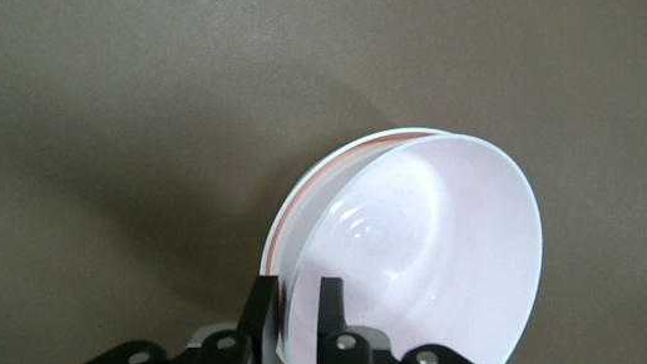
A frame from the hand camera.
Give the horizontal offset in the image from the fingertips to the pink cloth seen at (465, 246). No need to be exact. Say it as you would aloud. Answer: Pink cloth not found
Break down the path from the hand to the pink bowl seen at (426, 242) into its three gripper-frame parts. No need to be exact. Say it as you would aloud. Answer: Right five centimetres, up zero centimetres, forward six centimetres
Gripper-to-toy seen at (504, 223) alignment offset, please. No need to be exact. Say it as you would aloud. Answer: Not in view
